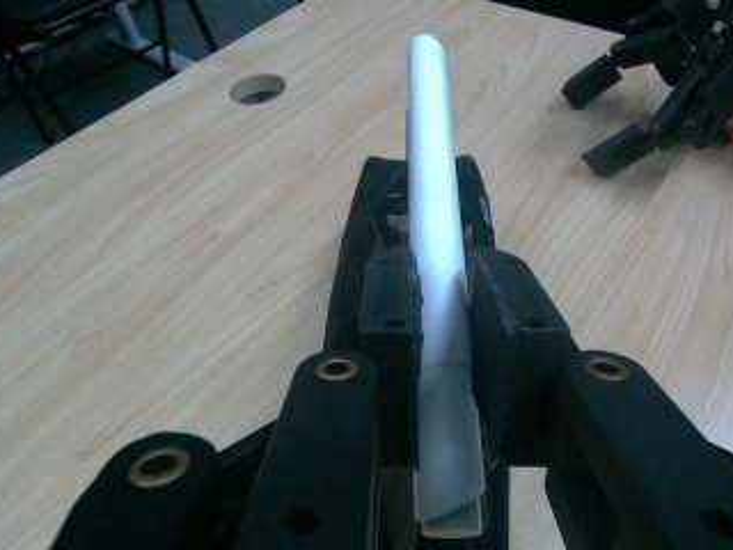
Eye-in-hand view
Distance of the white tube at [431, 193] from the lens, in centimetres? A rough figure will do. Roughly 14 centimetres from the viewpoint.
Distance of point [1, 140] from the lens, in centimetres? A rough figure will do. Roughly 144 centimetres from the viewpoint.
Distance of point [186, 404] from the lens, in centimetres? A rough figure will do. Roughly 26 centimetres from the viewpoint.
